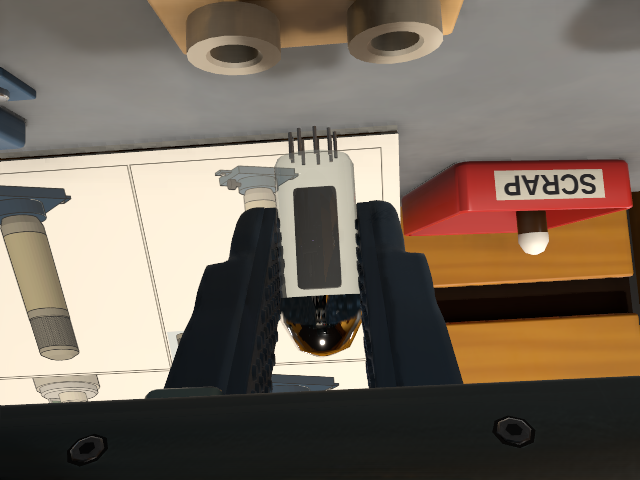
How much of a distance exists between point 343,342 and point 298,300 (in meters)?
0.015

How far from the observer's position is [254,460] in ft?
0.222

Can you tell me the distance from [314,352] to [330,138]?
0.054 metres

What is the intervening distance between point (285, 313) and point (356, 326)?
0.059 ft

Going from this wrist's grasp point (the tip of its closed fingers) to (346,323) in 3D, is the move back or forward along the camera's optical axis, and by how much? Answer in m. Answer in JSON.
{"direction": "back", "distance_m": 0.021}

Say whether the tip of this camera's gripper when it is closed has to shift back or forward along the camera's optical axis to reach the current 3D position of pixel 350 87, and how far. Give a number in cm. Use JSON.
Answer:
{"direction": "forward", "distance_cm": 8.8}

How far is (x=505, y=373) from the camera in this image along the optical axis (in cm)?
56.1

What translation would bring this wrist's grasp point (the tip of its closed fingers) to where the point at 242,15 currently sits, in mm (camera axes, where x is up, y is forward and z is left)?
(61, 1, 21)

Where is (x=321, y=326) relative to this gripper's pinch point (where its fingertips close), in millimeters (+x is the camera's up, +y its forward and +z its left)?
(-22, -22, -1)

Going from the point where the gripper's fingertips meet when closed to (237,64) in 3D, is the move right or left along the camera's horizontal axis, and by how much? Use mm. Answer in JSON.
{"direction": "left", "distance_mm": 26}

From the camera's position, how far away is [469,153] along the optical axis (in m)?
0.377

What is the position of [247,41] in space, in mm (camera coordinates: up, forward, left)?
(56, 168, 21)

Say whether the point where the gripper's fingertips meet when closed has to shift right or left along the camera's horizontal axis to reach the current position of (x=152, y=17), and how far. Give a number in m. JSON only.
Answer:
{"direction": "left", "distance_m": 0.052}

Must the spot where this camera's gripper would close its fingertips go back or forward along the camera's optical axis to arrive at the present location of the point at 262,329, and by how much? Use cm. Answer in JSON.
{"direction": "back", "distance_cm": 4.5}

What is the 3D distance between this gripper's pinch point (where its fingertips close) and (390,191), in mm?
160

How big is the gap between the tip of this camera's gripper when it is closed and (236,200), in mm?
165

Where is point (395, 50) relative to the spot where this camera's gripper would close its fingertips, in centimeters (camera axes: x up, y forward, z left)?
(5.7, 1.8, -2.3)

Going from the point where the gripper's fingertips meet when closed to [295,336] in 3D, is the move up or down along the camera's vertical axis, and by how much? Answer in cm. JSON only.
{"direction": "down", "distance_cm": 2.5}

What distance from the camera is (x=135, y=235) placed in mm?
331

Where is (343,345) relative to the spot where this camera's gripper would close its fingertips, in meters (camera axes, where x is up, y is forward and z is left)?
(-0.027, -0.018, -0.006)
